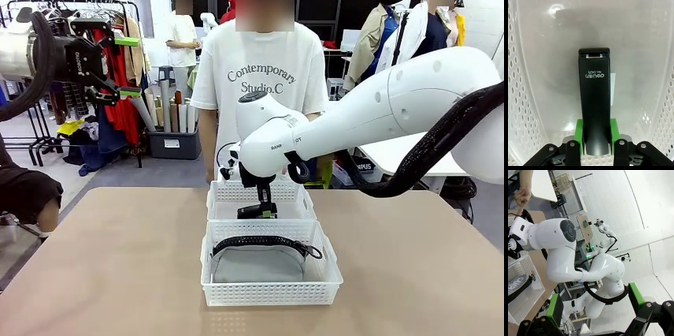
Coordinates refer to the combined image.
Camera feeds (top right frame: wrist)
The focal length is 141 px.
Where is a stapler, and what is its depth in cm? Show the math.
Position in the image: (595, 104)
Edges: (581, 102), (610, 101)
Size in the image = sqrt((610 - 581)^2 + (102 - 101)^2) = 29 px
Physical size: about 2.8 cm
Depth = focal length * physical size / size in the image = 141 * 2.8 / 29 = 13.6 cm
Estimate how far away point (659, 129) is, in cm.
21.4
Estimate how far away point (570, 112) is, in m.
0.189
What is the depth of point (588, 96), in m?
0.132
